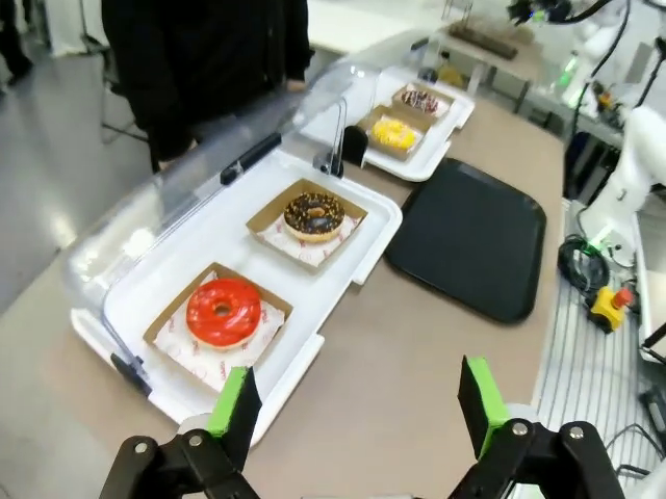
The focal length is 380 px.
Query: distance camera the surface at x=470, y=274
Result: Looks like 22.7 in.
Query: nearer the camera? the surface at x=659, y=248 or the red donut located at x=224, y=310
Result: The red donut located at x=224, y=310 is in front.
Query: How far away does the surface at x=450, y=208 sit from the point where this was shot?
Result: It's 26.3 in away.
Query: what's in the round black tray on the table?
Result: the black tray is actually rectangular with rounded corners, and it's empty.
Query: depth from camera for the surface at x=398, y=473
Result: That's 14.7 in.
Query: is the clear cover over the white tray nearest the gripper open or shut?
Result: it's open
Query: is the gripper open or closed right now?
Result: the gripper is open, with a wide gap between its fingers.
